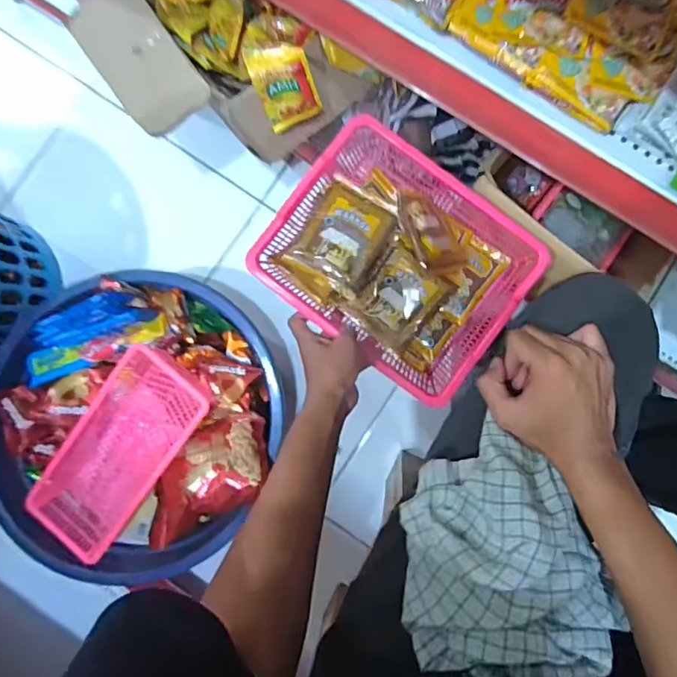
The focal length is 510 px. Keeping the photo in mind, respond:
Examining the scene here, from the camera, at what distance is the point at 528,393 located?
1.281 feet

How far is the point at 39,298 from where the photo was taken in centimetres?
90.6

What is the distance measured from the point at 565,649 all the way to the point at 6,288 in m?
0.879

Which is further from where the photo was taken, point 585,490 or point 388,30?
point 388,30

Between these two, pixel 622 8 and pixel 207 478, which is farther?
pixel 207 478

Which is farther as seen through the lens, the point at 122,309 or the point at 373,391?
the point at 373,391

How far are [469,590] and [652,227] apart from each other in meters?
0.363

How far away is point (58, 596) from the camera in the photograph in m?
0.963

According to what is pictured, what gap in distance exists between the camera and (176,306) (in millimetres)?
810

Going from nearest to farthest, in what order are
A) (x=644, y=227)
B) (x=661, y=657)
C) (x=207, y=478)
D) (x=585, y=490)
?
(x=661, y=657) → (x=585, y=490) → (x=644, y=227) → (x=207, y=478)

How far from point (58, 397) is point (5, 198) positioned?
1.449 feet

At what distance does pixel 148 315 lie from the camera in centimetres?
81.2

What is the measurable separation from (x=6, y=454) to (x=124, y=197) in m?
0.450

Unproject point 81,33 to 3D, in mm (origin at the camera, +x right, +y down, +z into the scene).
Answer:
(-317, -386, 635)

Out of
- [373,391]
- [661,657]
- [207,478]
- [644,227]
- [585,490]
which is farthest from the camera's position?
[373,391]

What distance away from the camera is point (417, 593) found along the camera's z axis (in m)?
0.391

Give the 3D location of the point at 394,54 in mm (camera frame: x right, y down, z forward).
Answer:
(58, -288, 477)

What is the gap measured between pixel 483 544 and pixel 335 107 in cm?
55.8

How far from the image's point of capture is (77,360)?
2.629 ft

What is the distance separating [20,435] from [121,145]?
1.380 m

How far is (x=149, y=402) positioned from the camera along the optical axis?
30.68 inches

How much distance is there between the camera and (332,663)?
46.5cm

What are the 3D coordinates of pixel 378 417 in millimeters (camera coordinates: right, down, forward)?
(82, 139, 958)
